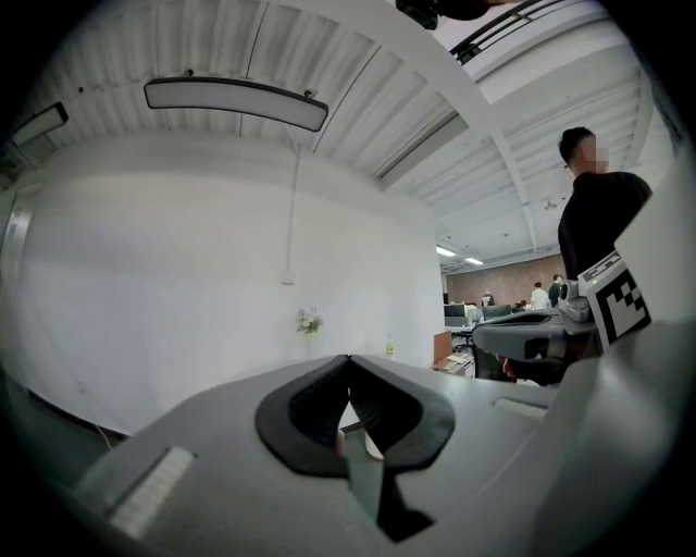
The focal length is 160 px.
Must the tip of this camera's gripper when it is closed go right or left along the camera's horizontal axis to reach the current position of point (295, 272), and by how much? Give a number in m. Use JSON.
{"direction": "left", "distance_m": 0.366}

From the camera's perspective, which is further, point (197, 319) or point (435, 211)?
point (435, 211)

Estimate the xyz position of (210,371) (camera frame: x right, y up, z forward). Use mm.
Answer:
(-824, -558, 742)

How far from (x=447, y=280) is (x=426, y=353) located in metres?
4.354

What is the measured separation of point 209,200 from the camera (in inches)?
34.11

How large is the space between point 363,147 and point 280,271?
4.549 ft

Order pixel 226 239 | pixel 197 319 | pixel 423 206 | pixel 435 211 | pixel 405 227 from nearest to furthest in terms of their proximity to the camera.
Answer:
1. pixel 197 319
2. pixel 226 239
3. pixel 405 227
4. pixel 423 206
5. pixel 435 211

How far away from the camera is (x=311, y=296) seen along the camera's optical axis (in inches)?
44.68

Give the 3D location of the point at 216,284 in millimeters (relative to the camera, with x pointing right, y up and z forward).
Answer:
(-793, -31, 849)

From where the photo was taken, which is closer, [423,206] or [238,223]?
[238,223]

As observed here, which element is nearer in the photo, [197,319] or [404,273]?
[197,319]

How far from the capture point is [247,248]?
97.2 cm

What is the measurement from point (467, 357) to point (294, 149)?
2.867 metres

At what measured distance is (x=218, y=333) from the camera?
80.9cm

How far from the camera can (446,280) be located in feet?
16.472

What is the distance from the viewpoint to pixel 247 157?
102.9 cm

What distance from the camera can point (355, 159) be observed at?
4.838 feet

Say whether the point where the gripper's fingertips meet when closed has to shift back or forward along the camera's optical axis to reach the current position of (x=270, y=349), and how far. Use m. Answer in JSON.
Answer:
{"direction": "forward", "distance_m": 0.834}

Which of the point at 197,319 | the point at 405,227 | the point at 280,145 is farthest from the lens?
the point at 405,227

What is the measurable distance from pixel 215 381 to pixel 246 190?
130.2 cm

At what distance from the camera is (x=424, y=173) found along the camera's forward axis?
5.199 feet

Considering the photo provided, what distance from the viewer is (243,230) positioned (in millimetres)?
970

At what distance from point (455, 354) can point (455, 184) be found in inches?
84.60

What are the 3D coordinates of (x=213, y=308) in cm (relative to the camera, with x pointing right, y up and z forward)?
(-80.0, -17.4, 82.0)

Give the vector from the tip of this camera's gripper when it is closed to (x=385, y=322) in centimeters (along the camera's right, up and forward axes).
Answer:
(33.6, -33.0, 129.8)

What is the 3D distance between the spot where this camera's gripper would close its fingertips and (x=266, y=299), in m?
1.024

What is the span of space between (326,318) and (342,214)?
0.882 metres
